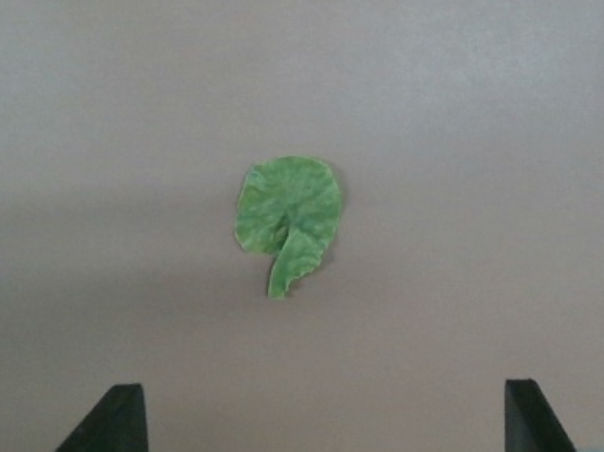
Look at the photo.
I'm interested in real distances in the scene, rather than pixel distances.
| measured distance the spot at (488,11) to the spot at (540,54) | 3 inches. |
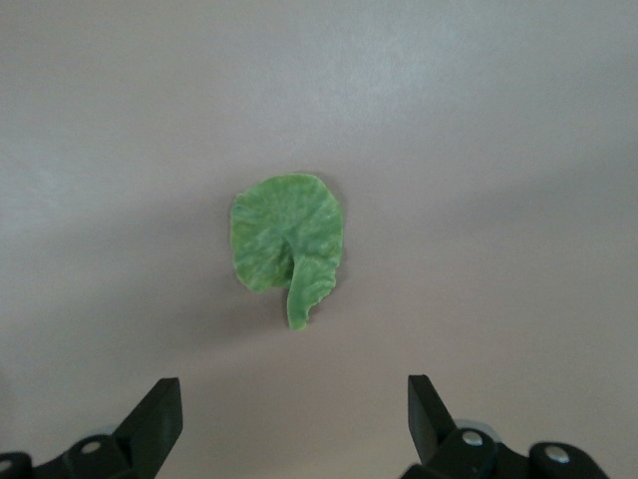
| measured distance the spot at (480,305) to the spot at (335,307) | 6 inches. |
